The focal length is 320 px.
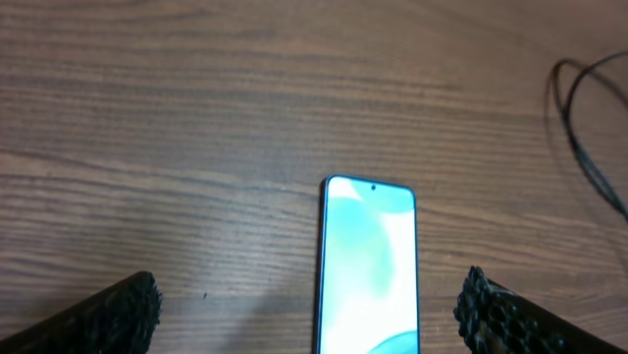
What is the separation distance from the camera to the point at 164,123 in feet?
0.64

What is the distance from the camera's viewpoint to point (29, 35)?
18.0 centimetres

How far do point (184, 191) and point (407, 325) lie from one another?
17.1 cm

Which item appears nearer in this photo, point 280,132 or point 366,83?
point 280,132

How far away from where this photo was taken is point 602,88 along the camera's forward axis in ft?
1.38

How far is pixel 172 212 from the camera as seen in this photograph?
0.608ft

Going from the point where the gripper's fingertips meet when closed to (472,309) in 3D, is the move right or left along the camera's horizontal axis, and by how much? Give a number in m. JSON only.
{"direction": "right", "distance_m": 0.047}

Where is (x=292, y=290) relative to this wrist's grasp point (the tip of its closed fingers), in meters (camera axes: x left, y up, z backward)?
(0.013, -0.037, -0.105)

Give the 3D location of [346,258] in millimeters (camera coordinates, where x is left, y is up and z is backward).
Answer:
(-21, -53, -213)

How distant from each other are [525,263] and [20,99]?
1.269ft

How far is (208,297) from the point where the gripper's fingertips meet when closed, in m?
0.11

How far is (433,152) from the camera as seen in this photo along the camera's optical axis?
0.28m

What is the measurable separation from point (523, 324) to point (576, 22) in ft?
1.79

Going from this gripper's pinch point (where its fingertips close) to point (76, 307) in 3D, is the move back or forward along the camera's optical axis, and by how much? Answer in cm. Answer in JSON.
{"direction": "back", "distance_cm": 2.5}

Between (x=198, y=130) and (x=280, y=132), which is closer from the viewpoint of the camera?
(x=198, y=130)

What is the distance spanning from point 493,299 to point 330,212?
0.14 m

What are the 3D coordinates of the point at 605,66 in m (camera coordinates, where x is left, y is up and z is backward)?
(-0.405, 0.155, -0.439)

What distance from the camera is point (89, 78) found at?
186mm

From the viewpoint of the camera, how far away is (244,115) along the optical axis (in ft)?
0.71

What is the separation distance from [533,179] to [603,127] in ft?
0.58

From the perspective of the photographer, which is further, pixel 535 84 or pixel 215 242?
pixel 535 84

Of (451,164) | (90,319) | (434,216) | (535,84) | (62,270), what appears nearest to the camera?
(90,319)

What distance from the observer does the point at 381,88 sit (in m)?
0.27

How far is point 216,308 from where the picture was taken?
182 mm

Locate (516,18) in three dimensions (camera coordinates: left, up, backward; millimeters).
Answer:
(-245, 194, -382)

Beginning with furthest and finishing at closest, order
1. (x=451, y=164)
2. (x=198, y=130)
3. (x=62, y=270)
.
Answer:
(x=451, y=164), (x=198, y=130), (x=62, y=270)

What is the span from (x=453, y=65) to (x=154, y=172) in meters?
0.29
